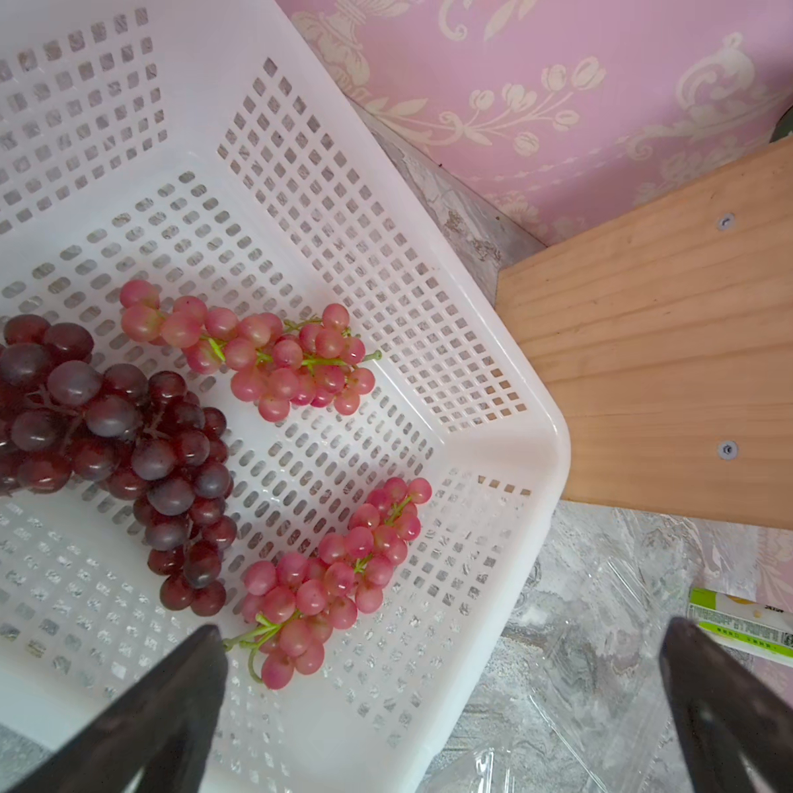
**From where the fingers are now, what move reaches the white basket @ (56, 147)? Give all three directions. Reply in plain English.**
Approximately 18.6 centimeters to the left, 8.9 centimeters up and 17.7 centimeters forward.

